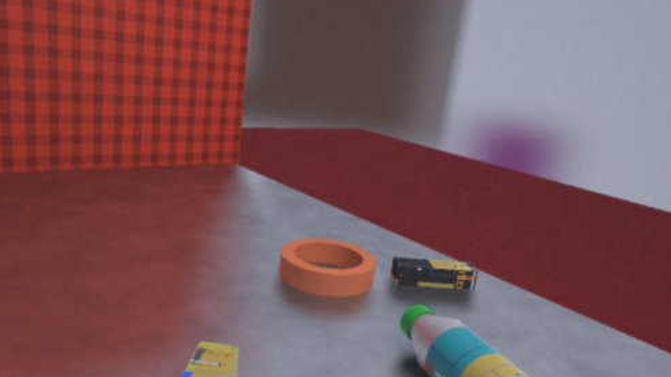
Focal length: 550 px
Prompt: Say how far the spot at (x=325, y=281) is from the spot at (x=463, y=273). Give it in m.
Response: 0.162

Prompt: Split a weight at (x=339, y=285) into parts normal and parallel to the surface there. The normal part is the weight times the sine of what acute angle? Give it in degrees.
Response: 0

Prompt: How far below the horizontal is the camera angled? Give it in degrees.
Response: 14

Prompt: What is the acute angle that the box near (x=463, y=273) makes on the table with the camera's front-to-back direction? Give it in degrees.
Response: 81

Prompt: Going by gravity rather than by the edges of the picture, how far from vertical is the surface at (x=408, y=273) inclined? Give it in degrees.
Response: 2

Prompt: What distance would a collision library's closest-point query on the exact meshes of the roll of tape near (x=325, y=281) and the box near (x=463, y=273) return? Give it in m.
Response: 0.023

